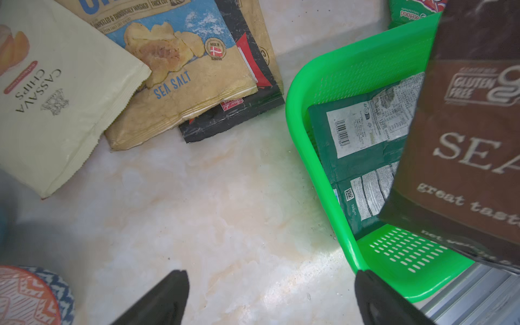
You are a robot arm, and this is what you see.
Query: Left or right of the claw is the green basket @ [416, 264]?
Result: right
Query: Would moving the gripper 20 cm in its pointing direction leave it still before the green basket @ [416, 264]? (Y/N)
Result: N
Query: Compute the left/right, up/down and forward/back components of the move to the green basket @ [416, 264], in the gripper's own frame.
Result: 17.3 cm to the right; 9.5 cm down; 7.9 cm forward
